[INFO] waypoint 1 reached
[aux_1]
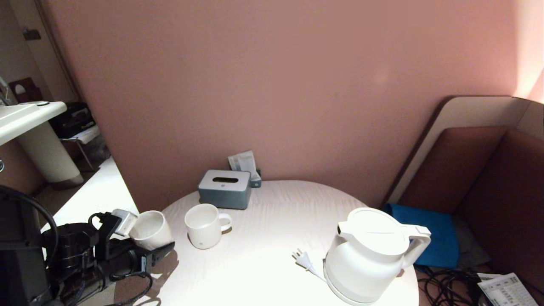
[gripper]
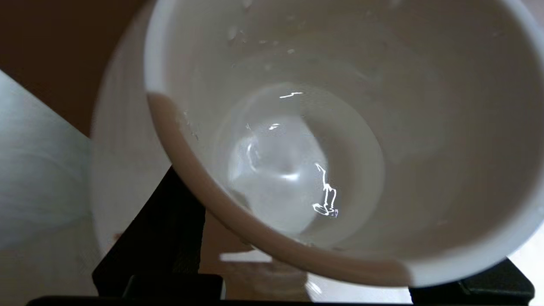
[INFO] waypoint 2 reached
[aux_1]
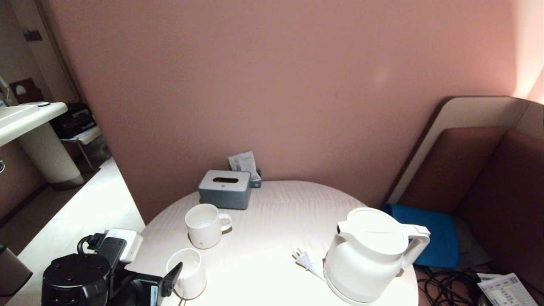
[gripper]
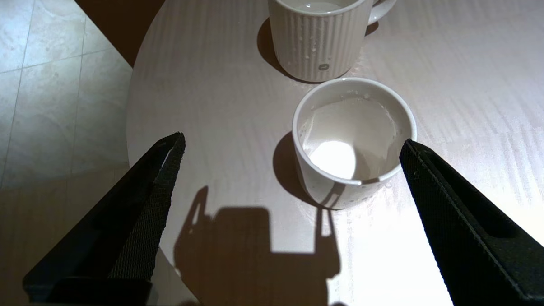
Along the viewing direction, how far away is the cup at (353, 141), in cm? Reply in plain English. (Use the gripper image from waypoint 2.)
About 27.8cm from the camera.
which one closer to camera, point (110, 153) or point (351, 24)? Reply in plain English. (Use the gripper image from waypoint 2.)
Closer: point (351, 24)
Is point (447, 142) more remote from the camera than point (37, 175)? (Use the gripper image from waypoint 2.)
No
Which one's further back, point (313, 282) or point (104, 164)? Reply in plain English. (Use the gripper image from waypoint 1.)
Point (104, 164).
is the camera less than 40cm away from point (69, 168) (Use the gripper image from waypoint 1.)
Yes
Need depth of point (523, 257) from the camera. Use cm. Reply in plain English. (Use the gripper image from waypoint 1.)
21.4cm.
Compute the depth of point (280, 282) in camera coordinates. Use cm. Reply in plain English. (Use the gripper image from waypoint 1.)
Close to 20.2cm.
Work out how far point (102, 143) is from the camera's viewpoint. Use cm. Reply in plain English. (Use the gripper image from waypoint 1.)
Close to 24.1cm.
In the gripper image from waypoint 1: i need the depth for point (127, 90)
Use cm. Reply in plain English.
The camera is 26.6cm from point (127, 90).
